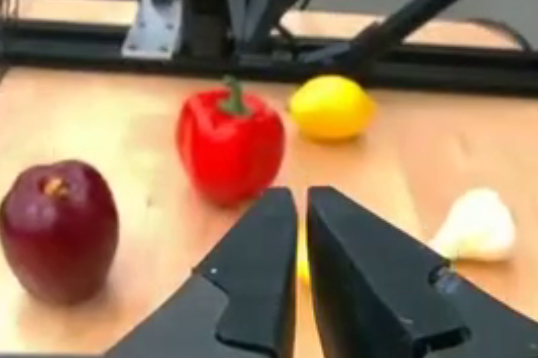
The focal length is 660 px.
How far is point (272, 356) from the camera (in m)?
0.059
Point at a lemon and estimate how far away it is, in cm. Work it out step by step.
Pixel: (332, 106)
Edges: (290, 108), (375, 108)
Apparent size = 375 - 290 = 85 px
True size ≈ 7.2 cm
Depth = focal length × true size / apparent size = 660 × 7.2 / 85 = 55.9 cm
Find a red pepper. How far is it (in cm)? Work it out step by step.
Pixel: (227, 124)
Edges: (182, 163), (280, 120)
Apparent size = √((280 - 182)² + (163 - 120)²) = 107 px
True size ≈ 7.6 cm
Depth = focal length × true size / apparent size = 660 × 7.6 / 107 = 46.9 cm
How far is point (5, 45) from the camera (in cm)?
65.5
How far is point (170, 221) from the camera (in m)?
0.473
